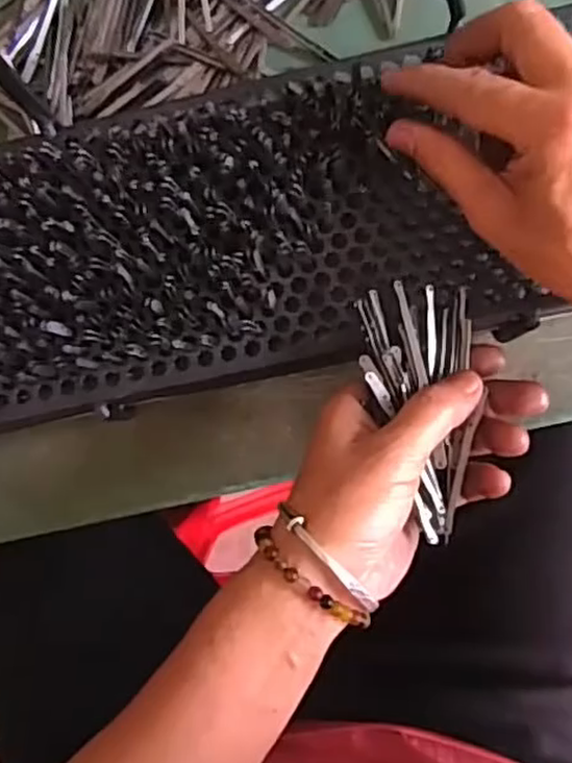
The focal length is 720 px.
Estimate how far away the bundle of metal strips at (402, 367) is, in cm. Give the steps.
Opposite edges: (413, 282), (428, 545)
Actual span ≈ 11.7 cm
Apparent span = √((428 − 413)² + (545 − 282)²) = 263 px
Distance from the camera = focal length × actual span / apparent span = 720 × 11.7 / 263 = 32.0 cm
